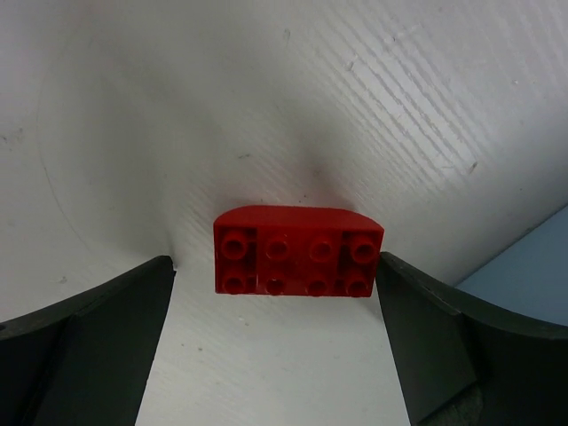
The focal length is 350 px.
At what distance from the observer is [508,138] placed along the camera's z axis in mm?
138

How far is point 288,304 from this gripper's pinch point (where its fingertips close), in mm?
31

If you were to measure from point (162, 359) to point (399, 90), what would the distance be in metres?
0.167

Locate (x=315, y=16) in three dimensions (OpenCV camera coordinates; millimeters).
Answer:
(10, -67, 117)

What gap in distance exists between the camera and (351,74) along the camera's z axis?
0.413 feet

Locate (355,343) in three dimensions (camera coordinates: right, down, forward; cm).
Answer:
(3.6, 6.6, 18.0)

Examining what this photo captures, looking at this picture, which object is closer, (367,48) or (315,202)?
(367,48)

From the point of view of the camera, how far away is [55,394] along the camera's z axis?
7.3 centimetres

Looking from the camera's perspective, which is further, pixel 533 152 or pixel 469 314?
pixel 533 152

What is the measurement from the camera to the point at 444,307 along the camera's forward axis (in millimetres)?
86

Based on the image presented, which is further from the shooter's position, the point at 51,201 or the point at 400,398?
the point at 400,398

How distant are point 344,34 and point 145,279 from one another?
0.109 metres

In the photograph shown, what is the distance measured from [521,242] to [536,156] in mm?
38

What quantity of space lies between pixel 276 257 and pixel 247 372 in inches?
3.64

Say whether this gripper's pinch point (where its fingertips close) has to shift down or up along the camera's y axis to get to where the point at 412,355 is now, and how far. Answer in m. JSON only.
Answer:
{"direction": "down", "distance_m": 0.023}

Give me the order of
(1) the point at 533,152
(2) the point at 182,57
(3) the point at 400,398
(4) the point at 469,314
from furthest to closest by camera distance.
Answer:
(3) the point at 400,398, (1) the point at 533,152, (2) the point at 182,57, (4) the point at 469,314

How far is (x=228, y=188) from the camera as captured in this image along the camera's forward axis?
0.141 m

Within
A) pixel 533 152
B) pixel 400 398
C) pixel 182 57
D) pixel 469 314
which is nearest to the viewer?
pixel 469 314

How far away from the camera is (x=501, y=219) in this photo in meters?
0.154

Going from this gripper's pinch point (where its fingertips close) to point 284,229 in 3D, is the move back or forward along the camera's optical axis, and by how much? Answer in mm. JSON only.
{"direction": "back", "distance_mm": 24}

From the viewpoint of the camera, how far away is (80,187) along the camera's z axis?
0.453ft

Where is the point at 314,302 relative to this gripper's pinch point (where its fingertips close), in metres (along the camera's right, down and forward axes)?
(0.019, 0.022, 0.019)

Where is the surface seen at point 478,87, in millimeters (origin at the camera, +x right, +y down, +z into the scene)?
(72, -48, 130)

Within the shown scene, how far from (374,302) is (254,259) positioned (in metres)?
0.071

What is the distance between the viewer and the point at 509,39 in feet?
0.404

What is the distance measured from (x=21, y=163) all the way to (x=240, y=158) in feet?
0.274

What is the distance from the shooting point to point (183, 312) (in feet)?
0.546
